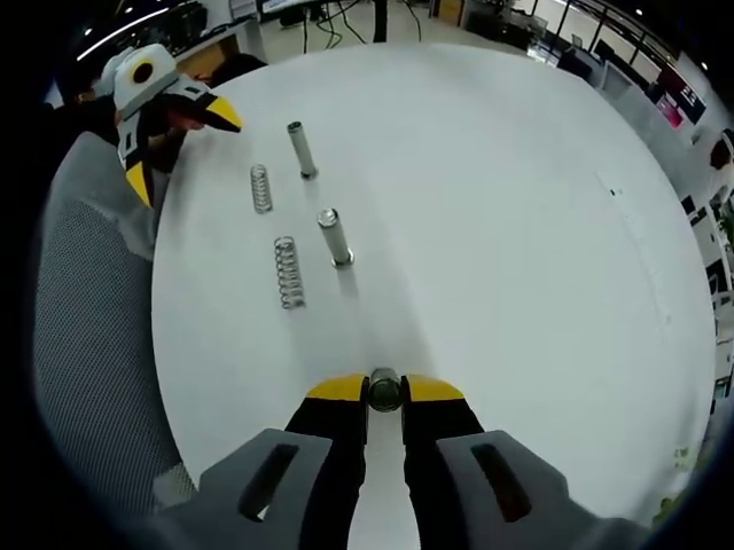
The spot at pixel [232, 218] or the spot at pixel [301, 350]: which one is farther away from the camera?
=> spot at pixel [232, 218]
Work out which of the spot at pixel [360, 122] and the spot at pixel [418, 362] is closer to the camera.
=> spot at pixel [418, 362]
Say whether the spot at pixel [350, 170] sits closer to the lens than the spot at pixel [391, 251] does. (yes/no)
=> No
